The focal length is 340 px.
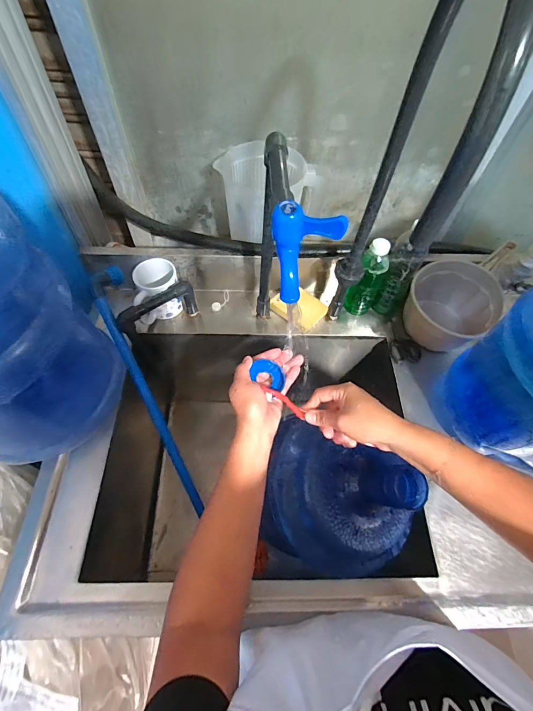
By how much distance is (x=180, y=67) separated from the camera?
1.768ft

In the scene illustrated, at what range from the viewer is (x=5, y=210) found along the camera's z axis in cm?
36.3

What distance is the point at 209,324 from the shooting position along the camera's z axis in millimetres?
754

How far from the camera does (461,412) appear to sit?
58.6cm

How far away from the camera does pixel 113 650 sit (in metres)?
0.712

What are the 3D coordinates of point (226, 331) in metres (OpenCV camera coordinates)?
(-0.091, -0.054, 0.759)

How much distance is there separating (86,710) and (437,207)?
3.183ft

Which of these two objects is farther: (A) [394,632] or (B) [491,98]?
(A) [394,632]

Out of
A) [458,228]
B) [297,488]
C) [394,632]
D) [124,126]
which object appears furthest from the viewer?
[458,228]

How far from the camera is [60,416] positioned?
0.477m

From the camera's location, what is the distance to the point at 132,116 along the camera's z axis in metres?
0.591

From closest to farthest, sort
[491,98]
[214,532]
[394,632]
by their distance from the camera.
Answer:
[491,98], [394,632], [214,532]

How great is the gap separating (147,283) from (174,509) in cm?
56.4

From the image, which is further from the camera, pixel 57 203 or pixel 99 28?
pixel 57 203

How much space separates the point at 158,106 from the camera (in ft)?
1.919

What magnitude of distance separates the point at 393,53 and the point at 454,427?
602 mm

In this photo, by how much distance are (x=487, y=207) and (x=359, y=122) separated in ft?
1.189

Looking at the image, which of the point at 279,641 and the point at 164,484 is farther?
the point at 164,484

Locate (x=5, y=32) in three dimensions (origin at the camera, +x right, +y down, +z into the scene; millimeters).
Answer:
(-360, -446, 467)

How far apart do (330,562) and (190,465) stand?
811 mm

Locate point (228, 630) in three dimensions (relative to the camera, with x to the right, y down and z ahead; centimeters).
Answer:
(-3.7, 27.0, 33.3)

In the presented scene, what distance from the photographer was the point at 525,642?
3.745ft

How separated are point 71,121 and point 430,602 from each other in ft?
3.743
